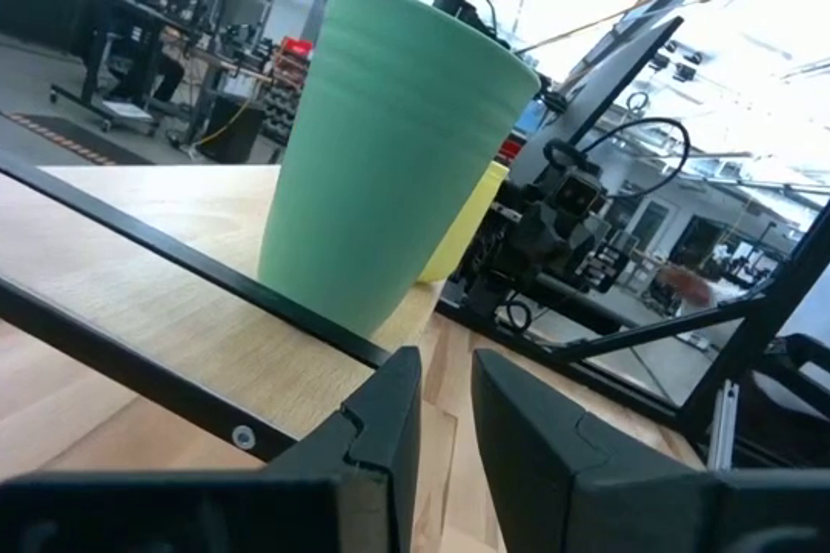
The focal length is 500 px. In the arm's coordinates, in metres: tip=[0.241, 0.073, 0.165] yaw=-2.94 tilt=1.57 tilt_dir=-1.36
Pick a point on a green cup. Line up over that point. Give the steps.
Green cup: pixel (385, 154)
Going straight down, the gripper lands at: (360, 524)
Offset right in the image ≈ -0.032 m (as if seen from straight overhead; perspective puts the point's pixel right of the landing spot)
Offset up in the image ≈ 0.083 m
Image right, in the arm's axes = (cos(yaw), sin(yaw)) = (cos(-2.94), sin(-2.94)) = (-0.980, -0.200)
Image up, in the arm's axes = (-sin(yaw), cos(yaw)) = (0.200, -0.980)
Move = offset right * image right + offset up * image up = -0.032 * (-0.980, -0.200) + 0.083 * (0.200, -0.980) = (0.048, -0.075) m
Target = tip + move = (0.241, 0.073) + (0.048, -0.075) = (0.289, -0.002) m
Length of the move = sqrt(0.048^2 + (-0.075)^2) = 0.089 m
Lined up before the move (within 0.02 m)? 0.089 >= 0.02, so no
